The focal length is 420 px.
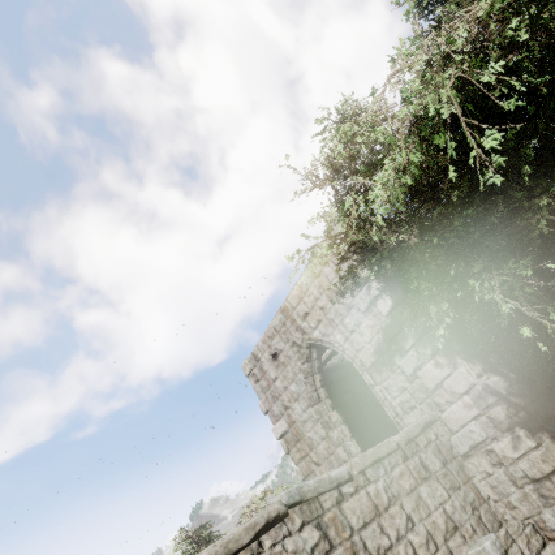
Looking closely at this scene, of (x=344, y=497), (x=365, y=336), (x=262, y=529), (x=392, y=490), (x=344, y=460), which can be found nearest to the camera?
(x=262, y=529)

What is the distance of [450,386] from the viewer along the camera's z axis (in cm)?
723

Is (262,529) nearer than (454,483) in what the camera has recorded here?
Yes

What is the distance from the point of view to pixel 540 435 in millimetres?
6506

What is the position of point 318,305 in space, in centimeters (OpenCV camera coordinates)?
(105, 69, 997)

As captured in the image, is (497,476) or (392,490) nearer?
(392,490)

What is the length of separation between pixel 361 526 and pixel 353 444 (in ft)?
13.4

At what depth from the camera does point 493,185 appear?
5909 mm

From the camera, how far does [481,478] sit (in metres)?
6.91

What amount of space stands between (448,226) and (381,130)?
1.88 m

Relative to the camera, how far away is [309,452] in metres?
10.6

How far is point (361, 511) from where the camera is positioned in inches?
224

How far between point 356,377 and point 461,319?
692 centimetres

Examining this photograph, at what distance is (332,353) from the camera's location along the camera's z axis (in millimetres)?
13050

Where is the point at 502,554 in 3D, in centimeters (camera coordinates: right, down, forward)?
(330, 406, 557)

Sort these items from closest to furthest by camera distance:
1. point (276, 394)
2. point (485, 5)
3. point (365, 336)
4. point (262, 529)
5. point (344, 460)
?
point (485, 5)
point (262, 529)
point (365, 336)
point (344, 460)
point (276, 394)

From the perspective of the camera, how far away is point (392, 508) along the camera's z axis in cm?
591

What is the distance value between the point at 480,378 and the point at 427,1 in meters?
6.64

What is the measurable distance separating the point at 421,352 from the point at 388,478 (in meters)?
2.45

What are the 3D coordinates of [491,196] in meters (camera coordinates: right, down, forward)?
(3.26, -1.23, 5.97)

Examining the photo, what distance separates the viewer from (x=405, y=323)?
26.1 ft

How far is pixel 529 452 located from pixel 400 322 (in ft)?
10.3

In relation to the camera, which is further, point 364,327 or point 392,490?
point 364,327
